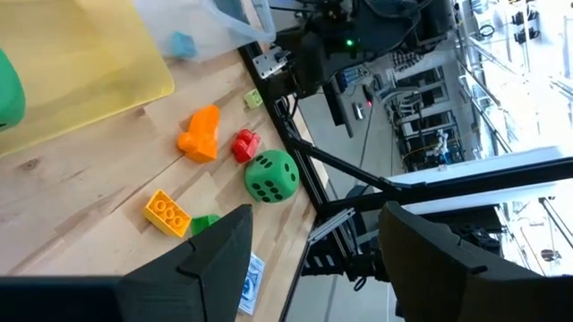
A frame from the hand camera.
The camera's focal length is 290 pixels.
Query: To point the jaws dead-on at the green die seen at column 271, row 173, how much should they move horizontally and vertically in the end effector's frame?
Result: You'd move 43 mm left and 140 mm down.
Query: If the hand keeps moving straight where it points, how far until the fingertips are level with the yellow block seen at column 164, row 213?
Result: The yellow block seen at column 164, row 213 is 223 mm ahead.
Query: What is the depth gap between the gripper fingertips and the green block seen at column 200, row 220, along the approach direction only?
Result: 271 mm in the pointing direction.
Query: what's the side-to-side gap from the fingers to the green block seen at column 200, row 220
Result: Around 140 mm left.
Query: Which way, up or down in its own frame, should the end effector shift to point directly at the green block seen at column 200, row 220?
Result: The gripper should go down.
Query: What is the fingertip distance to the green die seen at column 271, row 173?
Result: 418 mm.
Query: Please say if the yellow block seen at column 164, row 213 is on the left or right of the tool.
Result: Left, judging by the image.
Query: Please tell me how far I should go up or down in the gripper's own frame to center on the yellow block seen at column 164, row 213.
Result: It's 127 mm down in the gripper's frame.
